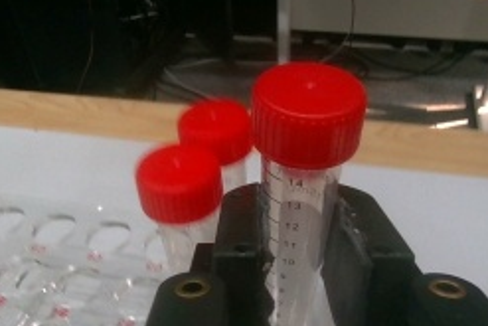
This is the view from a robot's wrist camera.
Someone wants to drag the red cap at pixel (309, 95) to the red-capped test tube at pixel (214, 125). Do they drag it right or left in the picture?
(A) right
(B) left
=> B
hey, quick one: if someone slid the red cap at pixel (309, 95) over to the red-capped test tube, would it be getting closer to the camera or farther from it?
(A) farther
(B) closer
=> A
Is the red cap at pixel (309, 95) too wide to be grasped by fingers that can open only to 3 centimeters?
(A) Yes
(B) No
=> B
